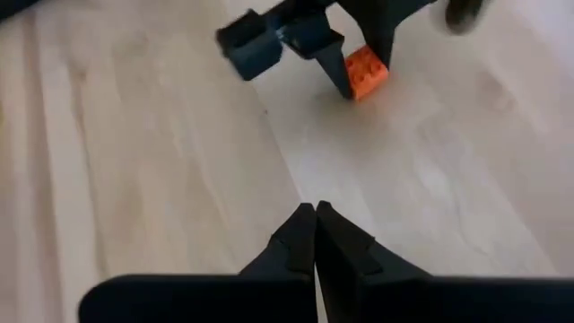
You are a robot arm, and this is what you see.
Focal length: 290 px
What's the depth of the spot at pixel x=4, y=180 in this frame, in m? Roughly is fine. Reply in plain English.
The distance between the lens and the spot at pixel x=4, y=180 is 0.32 meters.
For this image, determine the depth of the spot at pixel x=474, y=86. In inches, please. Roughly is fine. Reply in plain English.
The spot at pixel x=474, y=86 has a depth from the camera of 9 inches.
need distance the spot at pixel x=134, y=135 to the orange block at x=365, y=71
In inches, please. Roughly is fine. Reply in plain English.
The direct distance between the spot at pixel x=134, y=135 and the orange block at x=365, y=71 works out to 9 inches.
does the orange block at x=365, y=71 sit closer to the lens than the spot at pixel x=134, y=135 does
Yes.
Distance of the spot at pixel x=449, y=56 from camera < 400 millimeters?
Yes.
